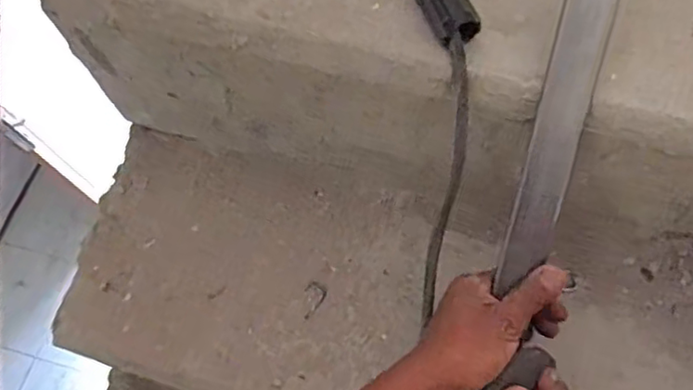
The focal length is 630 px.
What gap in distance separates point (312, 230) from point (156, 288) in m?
0.17

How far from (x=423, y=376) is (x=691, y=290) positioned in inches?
12.80

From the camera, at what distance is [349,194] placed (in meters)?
0.65

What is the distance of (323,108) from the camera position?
0.54 meters

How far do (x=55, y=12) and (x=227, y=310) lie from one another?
12.15 inches

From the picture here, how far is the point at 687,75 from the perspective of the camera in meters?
0.43

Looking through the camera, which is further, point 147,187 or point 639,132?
point 147,187

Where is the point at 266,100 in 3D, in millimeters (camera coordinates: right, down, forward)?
(-70, -84, 560)

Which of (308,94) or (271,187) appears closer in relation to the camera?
(308,94)

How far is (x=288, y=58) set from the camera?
49.1 centimetres

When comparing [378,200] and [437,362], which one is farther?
[378,200]

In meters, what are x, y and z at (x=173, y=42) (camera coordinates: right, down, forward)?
(-0.140, -0.125, 0.517)

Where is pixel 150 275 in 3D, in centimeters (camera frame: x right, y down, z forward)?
(-19.7, 8.1, 64.7)

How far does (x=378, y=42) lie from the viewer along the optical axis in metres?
0.46

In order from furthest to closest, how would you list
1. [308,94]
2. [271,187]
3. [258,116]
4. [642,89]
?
[271,187] > [258,116] > [308,94] > [642,89]

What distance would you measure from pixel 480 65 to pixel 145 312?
1.322 feet

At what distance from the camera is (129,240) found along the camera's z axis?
66.0 centimetres

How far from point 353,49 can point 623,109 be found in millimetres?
198

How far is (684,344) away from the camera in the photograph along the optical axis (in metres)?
0.58

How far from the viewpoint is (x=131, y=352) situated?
60.9cm

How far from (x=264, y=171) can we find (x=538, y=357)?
33.4 cm

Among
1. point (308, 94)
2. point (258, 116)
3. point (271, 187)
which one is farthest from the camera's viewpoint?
point (271, 187)

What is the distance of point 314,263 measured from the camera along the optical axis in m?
0.64
